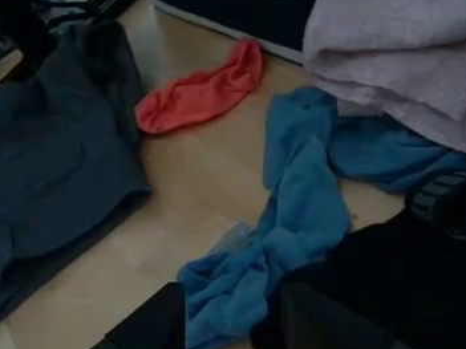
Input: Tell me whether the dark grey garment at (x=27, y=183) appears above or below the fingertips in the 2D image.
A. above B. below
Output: A
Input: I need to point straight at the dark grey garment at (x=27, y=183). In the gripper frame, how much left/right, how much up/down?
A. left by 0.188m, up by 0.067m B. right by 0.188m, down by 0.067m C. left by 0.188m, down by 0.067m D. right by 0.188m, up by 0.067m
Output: C
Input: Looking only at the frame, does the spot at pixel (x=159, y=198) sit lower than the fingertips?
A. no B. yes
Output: A
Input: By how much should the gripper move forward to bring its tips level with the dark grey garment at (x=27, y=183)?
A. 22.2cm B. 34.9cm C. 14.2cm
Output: B
